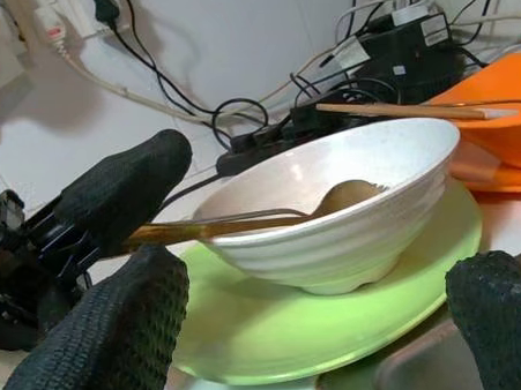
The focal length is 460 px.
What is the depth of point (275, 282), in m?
0.244
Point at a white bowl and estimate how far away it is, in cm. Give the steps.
Pixel: (344, 249)
Endpoints: (223, 258), (446, 170)
Span in pixels = sqrt((446 - 223)**2 + (258 - 170)**2) = 240 px
True span ~ 11.7 cm
Depth = focal length * true span / span in pixels = 460 * 11.7 / 240 = 22.4 cm
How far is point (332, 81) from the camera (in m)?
0.812
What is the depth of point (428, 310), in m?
0.208
